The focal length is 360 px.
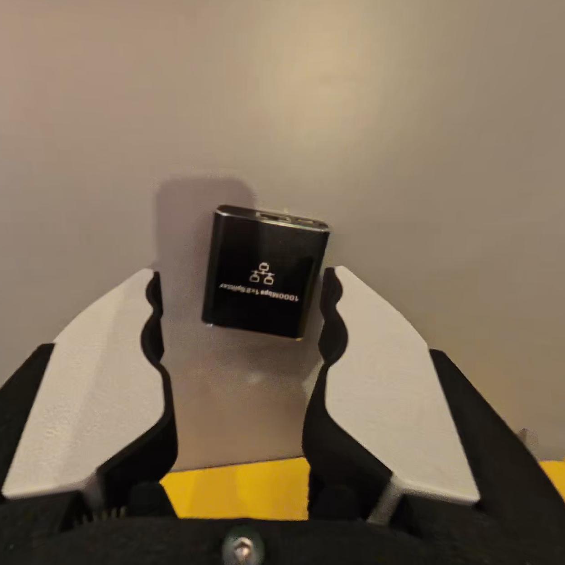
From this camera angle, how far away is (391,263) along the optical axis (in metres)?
0.195

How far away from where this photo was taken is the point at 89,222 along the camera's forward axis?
0.178 meters

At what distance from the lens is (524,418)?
232mm

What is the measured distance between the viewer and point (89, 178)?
171 mm

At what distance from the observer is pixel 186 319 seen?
199 millimetres

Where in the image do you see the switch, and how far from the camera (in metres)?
[267, 272], 0.170 metres

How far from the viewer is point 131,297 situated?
0.338ft

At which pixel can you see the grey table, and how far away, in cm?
(283, 49), 16.0 cm

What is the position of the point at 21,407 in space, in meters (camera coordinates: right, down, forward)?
(-0.053, 0.025, 0.067)

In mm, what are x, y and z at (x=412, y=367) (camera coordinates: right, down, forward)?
(30, 20, 88)

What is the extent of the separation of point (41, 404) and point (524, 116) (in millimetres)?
211

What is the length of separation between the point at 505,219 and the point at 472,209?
1.7cm

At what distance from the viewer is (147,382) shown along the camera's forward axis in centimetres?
7.6

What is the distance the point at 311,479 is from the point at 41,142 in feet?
0.758

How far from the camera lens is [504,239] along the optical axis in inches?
7.64

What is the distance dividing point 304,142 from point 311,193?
2.3 centimetres
